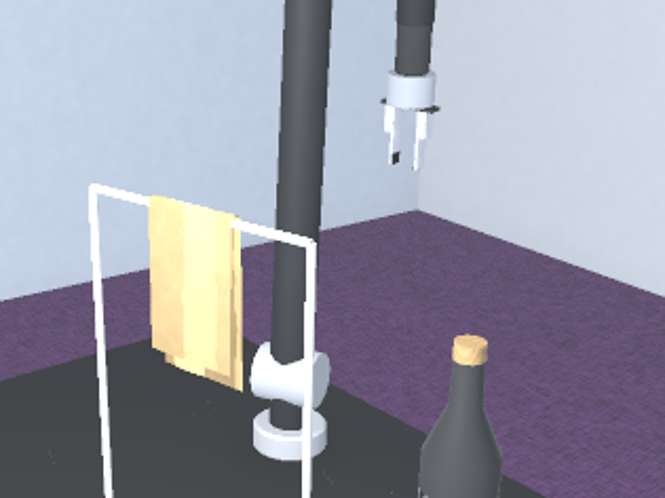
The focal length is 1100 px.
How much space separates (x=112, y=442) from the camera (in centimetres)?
141.1

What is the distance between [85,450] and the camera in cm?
138.8

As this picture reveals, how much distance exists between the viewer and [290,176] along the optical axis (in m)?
1.298

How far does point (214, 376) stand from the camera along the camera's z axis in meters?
1.018

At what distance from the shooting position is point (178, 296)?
39.17 inches
